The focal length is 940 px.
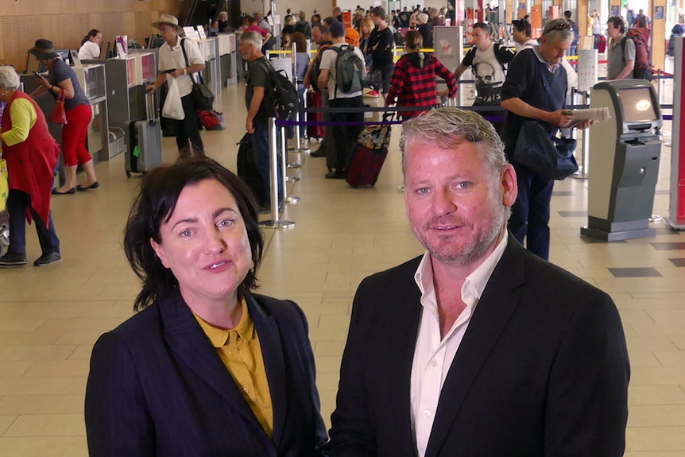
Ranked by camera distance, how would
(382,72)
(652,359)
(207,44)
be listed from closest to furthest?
1. (652,359)
2. (382,72)
3. (207,44)

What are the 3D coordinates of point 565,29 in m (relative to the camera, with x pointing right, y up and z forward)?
(1.34, 1.20, 5.69)

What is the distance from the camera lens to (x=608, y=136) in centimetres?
731

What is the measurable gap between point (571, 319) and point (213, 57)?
2035 cm

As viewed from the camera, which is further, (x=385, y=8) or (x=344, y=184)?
(x=385, y=8)

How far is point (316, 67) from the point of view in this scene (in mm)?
11195

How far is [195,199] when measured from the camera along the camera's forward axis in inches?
85.2

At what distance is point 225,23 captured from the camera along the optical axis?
1172 inches

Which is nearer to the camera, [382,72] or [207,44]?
[382,72]

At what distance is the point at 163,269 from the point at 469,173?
2.64 feet

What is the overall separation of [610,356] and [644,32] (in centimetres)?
1248

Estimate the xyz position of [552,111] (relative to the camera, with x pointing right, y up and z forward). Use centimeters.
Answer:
(132, 73, 593)

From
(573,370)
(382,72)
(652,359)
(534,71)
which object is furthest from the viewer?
(382,72)

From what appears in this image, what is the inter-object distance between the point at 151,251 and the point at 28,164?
198 inches

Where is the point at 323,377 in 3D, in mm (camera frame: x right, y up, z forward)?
(-94, -750, 4762)

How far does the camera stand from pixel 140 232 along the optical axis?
87.8 inches

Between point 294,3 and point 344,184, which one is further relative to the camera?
point 294,3

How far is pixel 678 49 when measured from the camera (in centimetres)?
758

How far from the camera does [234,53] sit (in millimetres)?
25625

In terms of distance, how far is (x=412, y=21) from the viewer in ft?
90.5

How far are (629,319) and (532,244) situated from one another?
0.87 meters

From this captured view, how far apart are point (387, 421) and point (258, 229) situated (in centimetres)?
61

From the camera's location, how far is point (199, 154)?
2326 millimetres
